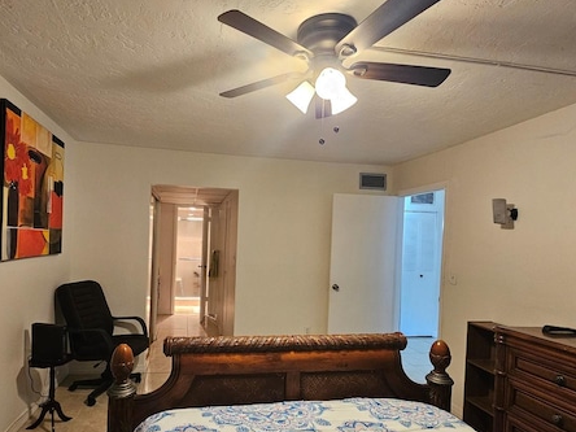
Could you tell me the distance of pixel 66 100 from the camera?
96.7 inches

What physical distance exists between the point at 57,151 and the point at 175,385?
238 centimetres

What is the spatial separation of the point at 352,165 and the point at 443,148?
102 cm

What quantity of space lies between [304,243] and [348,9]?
9.72 feet

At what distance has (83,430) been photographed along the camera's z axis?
2.41m

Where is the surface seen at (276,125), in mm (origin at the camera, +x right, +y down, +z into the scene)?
(-112, -724, 3031)

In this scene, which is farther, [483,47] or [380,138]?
[380,138]

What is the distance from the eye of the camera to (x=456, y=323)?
3471 millimetres

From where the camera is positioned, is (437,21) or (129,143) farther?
(129,143)

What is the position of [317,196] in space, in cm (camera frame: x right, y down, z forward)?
(31, -21, 436)

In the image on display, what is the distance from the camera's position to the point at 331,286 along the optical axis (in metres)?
4.15

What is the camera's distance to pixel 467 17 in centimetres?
166

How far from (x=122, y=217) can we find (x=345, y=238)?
244cm

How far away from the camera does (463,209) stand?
11.5 feet

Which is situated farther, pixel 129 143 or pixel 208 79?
pixel 129 143

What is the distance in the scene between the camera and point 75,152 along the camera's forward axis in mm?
3453

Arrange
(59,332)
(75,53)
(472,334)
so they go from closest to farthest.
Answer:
(75,53)
(59,332)
(472,334)

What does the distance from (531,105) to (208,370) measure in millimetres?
2633

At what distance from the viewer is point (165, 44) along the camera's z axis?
5.80 ft

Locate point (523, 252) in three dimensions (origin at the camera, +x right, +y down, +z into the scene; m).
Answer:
(1.69, 0.28, 2.89)

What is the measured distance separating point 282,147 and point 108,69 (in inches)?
78.3

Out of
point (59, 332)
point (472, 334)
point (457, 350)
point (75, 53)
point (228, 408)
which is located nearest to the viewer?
point (228, 408)

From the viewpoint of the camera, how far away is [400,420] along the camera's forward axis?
1473 mm
